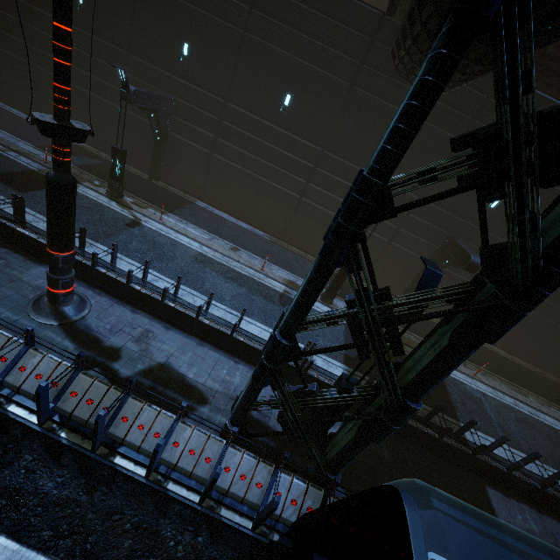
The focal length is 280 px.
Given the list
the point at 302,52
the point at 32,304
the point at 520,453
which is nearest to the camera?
the point at 32,304

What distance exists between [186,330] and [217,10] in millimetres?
15528

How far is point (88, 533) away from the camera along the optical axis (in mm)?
5367

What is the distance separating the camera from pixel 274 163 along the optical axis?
1633cm

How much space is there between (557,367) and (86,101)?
1346 inches

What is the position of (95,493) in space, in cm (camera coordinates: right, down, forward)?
(-368, 428, 560)

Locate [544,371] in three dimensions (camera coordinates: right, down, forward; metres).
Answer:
(17.41, 6.02, 18.42)

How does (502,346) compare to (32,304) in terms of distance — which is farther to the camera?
(502,346)

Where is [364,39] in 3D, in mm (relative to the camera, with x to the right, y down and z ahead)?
(3925, -11165, 13016)

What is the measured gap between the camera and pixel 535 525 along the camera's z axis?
850 centimetres

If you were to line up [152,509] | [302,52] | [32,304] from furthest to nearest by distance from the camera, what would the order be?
[302,52] → [32,304] → [152,509]

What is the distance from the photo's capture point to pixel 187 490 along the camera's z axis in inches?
227

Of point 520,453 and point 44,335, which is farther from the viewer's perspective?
point 520,453

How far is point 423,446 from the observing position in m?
9.05

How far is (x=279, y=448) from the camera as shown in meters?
7.27

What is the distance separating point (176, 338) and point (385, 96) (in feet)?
48.0

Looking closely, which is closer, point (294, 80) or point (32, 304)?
point (32, 304)

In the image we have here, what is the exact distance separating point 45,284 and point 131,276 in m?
2.48

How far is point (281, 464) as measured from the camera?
19.4 feet

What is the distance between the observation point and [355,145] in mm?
15180

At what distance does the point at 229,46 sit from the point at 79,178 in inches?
404

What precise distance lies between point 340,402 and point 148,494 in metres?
4.42

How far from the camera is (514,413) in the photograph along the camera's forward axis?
13.0m
